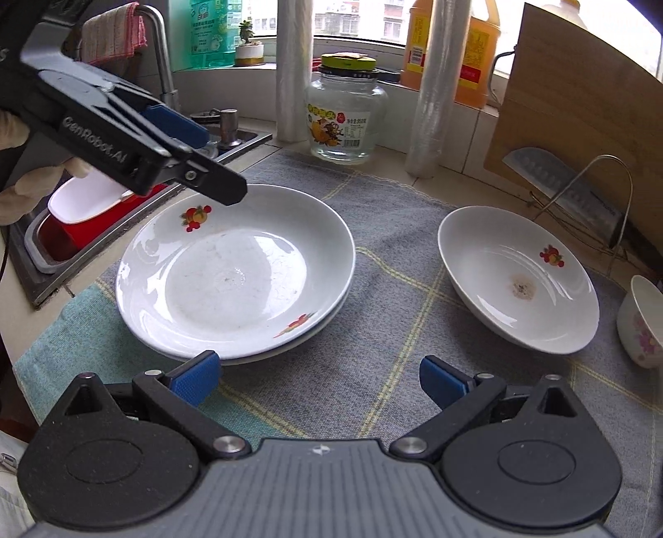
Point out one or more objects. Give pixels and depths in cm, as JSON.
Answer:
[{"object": "grey cloth", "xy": [393, 232], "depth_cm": 28.5}, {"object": "red basket", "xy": [83, 219], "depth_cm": 28.2}]

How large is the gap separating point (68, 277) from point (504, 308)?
1.393ft

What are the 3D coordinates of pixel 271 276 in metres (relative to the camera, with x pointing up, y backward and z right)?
(0.005, -0.242, -0.040)

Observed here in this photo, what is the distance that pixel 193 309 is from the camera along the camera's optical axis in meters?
0.219

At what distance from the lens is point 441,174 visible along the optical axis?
40.9cm

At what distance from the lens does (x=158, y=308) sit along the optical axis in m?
0.208

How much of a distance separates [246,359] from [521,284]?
25.6cm

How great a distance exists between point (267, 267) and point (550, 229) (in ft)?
1.229

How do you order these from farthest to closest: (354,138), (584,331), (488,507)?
(354,138)
(584,331)
(488,507)

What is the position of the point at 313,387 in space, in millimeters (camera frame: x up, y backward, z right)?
(-66, -189, -5)

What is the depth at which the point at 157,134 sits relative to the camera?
105 millimetres

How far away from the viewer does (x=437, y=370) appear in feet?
0.363

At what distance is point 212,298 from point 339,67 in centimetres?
31.2

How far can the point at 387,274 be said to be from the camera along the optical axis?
0.258m

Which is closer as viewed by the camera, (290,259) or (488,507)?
(488,507)

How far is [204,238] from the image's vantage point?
264 mm

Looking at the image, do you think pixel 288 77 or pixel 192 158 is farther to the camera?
pixel 288 77

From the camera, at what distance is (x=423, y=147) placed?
1.197ft
